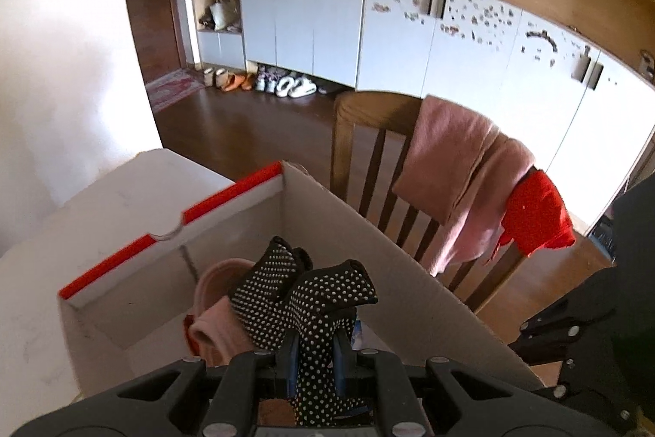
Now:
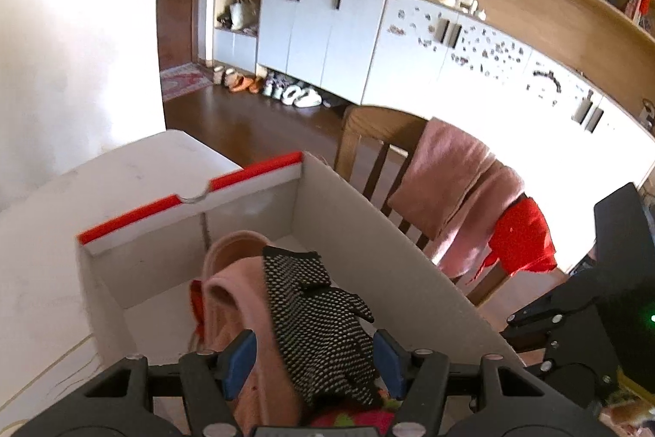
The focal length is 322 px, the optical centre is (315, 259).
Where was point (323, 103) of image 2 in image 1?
[319, 90]
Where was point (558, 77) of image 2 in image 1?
[552, 36]
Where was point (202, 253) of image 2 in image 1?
[192, 285]
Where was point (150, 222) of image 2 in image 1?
[128, 266]
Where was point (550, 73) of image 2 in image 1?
[544, 32]
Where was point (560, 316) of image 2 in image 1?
[577, 328]
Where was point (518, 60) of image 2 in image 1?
[509, 23]
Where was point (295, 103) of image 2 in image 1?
[289, 94]
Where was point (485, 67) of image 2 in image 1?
[476, 34]
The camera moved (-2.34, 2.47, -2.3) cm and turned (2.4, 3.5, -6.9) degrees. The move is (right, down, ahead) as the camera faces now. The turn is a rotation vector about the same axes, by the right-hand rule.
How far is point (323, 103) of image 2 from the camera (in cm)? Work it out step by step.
In image 1: (319, 90)
Lens distortion: too large to triangulate
Estimated depth ≈ 214.3 cm
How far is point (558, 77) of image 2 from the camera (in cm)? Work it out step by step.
In image 1: (552, 36)
Lens distortion: too large to triangulate
Estimated depth ≈ 100.3 cm
